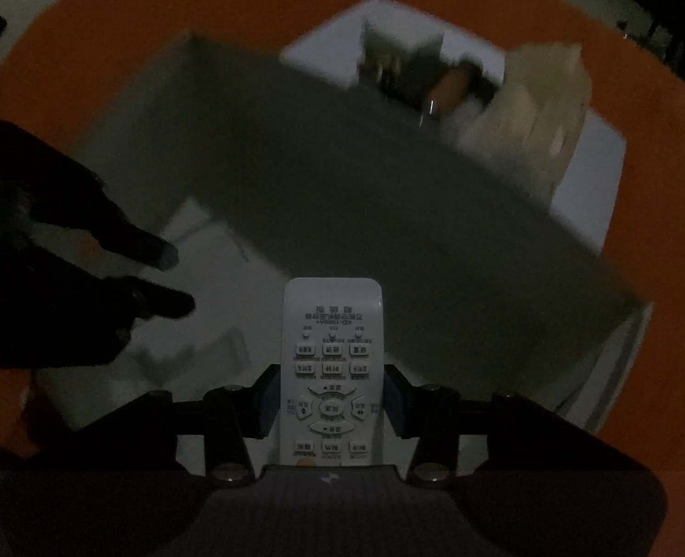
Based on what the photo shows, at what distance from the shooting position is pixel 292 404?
0.421ft

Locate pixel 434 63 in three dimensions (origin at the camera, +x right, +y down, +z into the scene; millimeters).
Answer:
(87, -203, 274)

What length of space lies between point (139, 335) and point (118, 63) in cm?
44.5

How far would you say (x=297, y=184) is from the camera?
0.295 m

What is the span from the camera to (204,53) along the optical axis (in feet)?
0.658

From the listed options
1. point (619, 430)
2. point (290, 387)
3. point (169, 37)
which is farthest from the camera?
point (169, 37)

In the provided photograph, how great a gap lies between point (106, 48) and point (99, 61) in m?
0.040

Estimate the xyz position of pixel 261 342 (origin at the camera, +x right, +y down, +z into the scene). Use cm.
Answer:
(-6.4, 5.0, 26.8)

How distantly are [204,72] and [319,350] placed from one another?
227mm

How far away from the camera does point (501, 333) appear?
0.827ft

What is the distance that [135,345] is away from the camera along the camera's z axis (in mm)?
274

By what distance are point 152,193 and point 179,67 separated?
0.108 m

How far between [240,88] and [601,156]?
0.333 metres

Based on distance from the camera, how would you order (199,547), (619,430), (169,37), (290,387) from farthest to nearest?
1. (169,37)
2. (619,430)
3. (290,387)
4. (199,547)

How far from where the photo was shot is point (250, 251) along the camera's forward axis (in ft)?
0.943

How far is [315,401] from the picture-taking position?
128 mm

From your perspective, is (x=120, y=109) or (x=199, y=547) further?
(x=120, y=109)

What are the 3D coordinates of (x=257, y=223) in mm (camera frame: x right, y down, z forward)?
(-74, -49, 293)

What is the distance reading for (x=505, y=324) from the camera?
25.1 centimetres

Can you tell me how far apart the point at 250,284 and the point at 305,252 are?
52mm

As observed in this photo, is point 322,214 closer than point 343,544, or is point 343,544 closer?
point 343,544

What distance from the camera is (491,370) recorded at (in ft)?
0.814

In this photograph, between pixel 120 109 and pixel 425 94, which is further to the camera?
pixel 425 94
